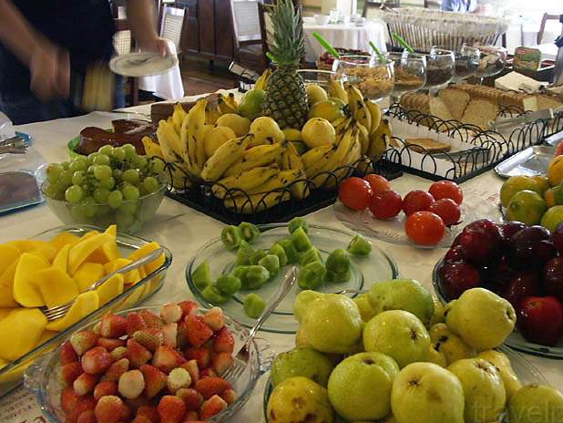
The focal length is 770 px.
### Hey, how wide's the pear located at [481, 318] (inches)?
2.9 inches, roughly.

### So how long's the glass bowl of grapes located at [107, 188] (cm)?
Around 21.4 centimeters, longest side.

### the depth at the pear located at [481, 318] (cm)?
94.2 centimeters, roughly.

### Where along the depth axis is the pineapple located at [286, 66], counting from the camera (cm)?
Estimated at 155.6 centimeters.

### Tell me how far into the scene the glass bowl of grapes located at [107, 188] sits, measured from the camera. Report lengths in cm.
Approximately 128.5 centimeters.

